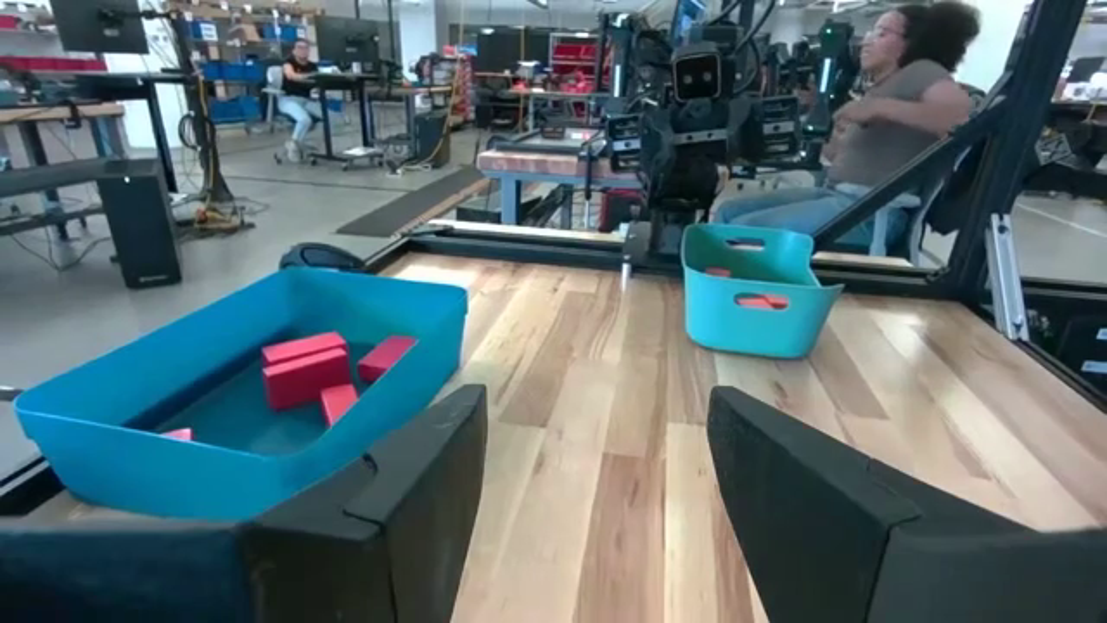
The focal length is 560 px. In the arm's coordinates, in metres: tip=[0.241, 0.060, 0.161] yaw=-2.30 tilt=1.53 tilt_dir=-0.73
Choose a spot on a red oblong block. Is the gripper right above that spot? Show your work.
Red oblong block: pixel (294, 348)
Where the gripper would land: below the picture
Offset right in the picture ≈ -0.216 m
Offset up in the picture ≈ 0.308 m
Picture right, in the arm's axes = (cos(yaw), sin(yaw)) = (cos(-2.30), sin(-2.30)) = (-0.666, -0.746)
Picture up, in the arm's axes = (-sin(yaw), cos(yaw)) = (0.746, -0.666)
Move = offset right * picture right + offset up * picture up = -0.216 * (-0.666, -0.746) + 0.308 * (0.746, -0.666) = (0.374, -0.044) m
New position = tip + move = (0.241, 0.060) + (0.374, -0.044) = (0.615, 0.016) m
Distance to move = sqrt(0.374^2 + (-0.044)^2) = 0.377 m
Lined up (within 0.02 m)? 0.377 >= 0.02, so no
